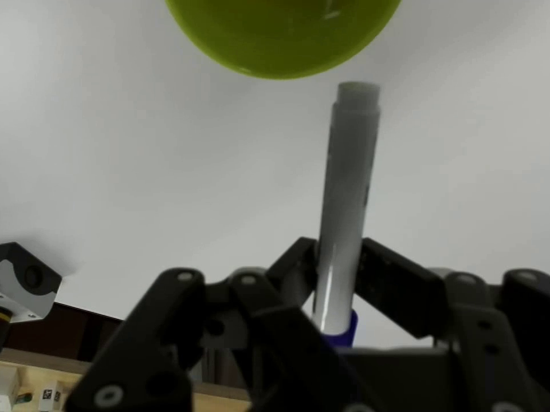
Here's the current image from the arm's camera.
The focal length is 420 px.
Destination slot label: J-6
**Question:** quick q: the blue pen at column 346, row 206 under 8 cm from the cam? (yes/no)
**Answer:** No

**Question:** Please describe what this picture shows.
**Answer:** Dark gripper fingers hold a pale marker with a blue end above a white surface, with part of a green, rounded object at the top and other items at the lower left.

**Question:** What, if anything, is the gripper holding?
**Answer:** The gripper is holding a marker with a pale body and a blue end.

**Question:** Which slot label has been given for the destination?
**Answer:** The destination slot label is J-6.

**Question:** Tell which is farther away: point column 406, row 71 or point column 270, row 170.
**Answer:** My answer is point column 270, row 170.

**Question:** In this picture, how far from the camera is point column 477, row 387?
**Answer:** That's 7.6 cm.

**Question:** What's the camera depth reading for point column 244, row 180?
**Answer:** Roughly 36.6 cm.

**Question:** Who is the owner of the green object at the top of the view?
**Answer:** The photo does not show who owns the green object, so I cannot tell.

